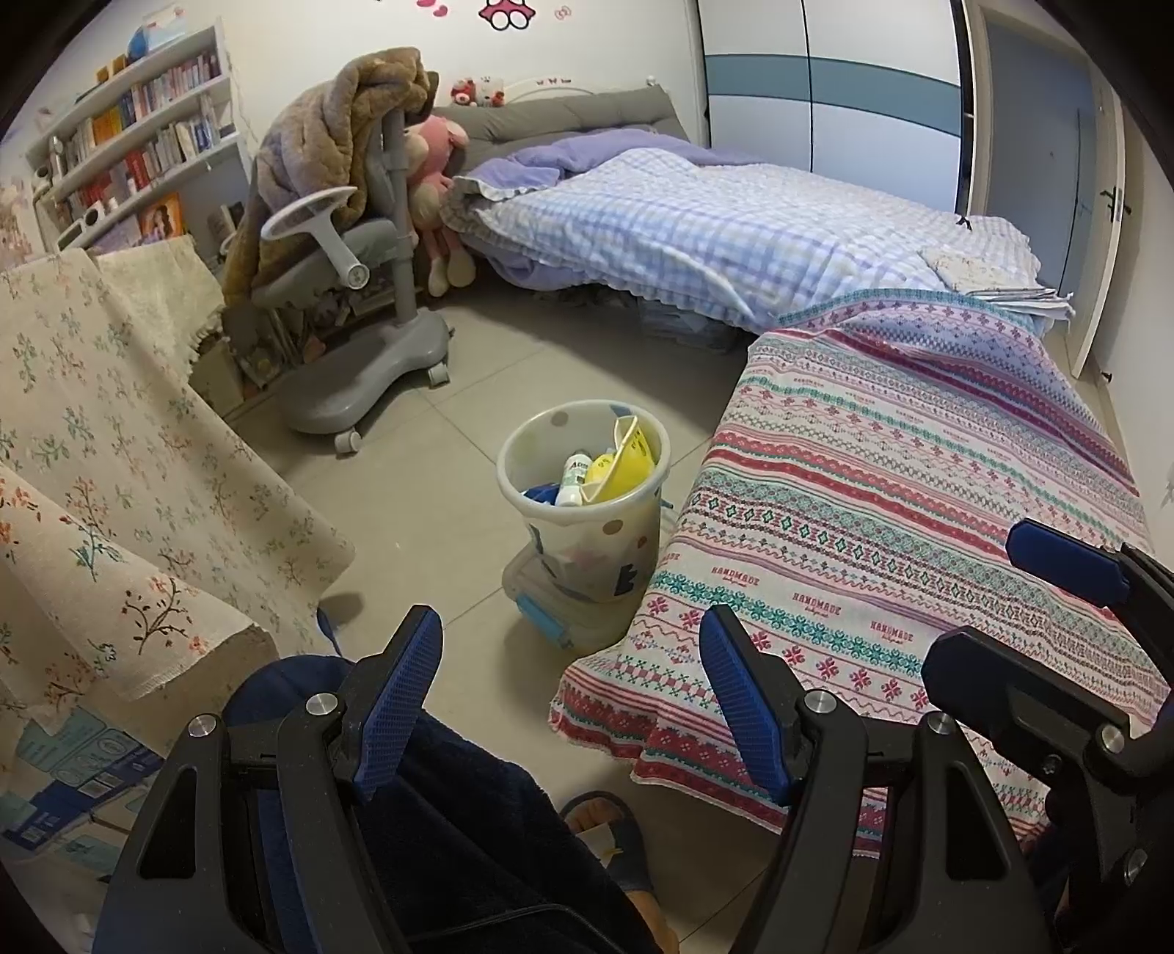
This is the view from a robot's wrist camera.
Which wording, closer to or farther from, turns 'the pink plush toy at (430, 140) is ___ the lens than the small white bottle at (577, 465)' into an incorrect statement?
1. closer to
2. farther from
1
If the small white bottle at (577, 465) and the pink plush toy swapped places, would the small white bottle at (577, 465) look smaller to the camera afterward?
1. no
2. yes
2
